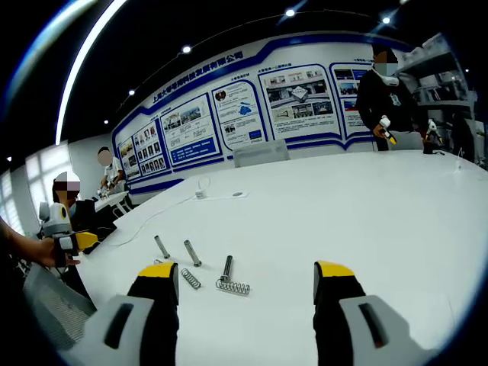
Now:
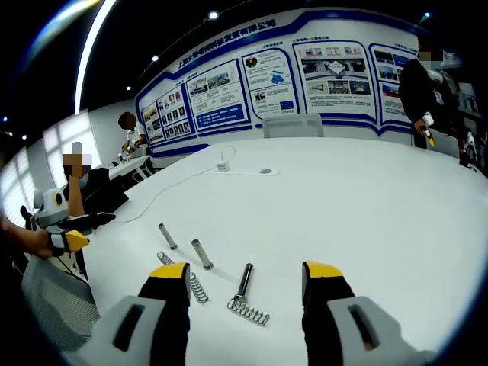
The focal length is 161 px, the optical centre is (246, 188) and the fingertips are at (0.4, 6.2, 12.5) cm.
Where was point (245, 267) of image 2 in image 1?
[227, 258]
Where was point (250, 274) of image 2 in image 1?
[231, 263]
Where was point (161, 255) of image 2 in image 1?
[157, 262]
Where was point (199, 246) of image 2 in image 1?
[189, 246]
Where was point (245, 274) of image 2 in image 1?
[227, 263]
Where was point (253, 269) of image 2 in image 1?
[233, 260]
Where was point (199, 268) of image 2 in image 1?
[190, 266]
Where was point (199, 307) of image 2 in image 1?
[194, 292]
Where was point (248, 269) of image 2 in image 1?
[229, 260]
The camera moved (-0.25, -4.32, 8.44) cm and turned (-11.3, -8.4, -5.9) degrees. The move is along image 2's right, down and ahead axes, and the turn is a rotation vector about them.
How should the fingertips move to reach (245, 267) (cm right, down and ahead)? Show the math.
Same point in image 1: (227, 258)
Lens distortion: small
With the camera's turn undone = (227, 258) rotated by (11.3, 8.4, 5.9) degrees = (246, 221)
Parallax in y = 221 − 267 = -46 px
Pixels from centre = 221 − 188 = 33 px
Depth = (focal length × move down − pixels from centre × move ahead) ÷ parallax = (161 × (-4.32) − 33 × 8.44) ÷ (-46) = (-695.52 − 278.52) ÷ (-46) = -974.04 ÷ (-46) = 21.2 cm
Right of the camera ≈ -0.1 cm
Down from the camera ≈ 11.3 cm
Offset = (right, down, depth) − fingertips = (-0.1, 11.3, 21.2) − (0.4, 6.2, 12.5) = (-0.5, 5.1, 8.7) cm
Between the fingers? no
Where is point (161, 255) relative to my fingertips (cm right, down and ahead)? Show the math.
Same point in image 1: (157, 262)
Lens distortion: large, but it mostly cancels out here
With the camera's turn undone = (157, 262) rotated by (11.3, 8.4, 5.9) degrees = (185, 216)
Parallax in y = 216 − 255 = -39 px
Pixels from centre = 216 − 188 = 28 px
Depth = (focal length × move down − pixels from centre × move ahead) ÷ parallax = (161 × (-4.32) − 28 × 8.44) ÷ (-39) = (-695.52 − 236.32) ÷ (-39) = -931.84 ÷ (-39) = 23.9 cm
Right of the camera ≈ -15.2 cm
Down from the camera ≈ 12.0 cm
Offset = (right, down, depth) − fingertips = (-15.2, 12.0, 23.9) − (0.4, 6.2, 12.5) = (-15.6, 5.8, 11.4) cm
Between the fingers? no
